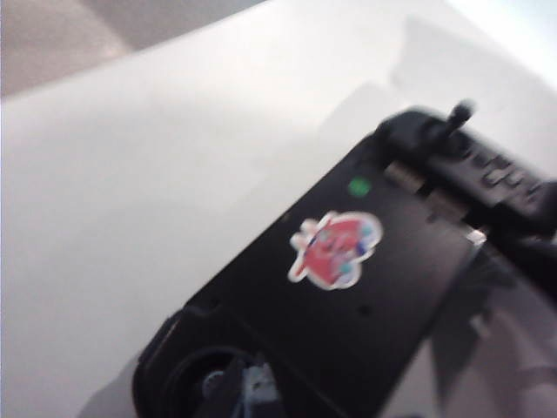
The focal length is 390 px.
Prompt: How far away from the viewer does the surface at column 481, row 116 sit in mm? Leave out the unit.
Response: 308

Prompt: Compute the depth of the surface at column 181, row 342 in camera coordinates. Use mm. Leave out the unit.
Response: 127

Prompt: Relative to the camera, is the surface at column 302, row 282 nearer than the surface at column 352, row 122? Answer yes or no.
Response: Yes.

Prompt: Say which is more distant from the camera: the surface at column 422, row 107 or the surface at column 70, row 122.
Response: surface at column 422, row 107

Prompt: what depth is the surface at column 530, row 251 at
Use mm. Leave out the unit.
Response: 191

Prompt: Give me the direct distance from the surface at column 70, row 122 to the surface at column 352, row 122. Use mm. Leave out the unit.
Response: 165

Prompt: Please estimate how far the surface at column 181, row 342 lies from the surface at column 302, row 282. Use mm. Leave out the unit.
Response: 54

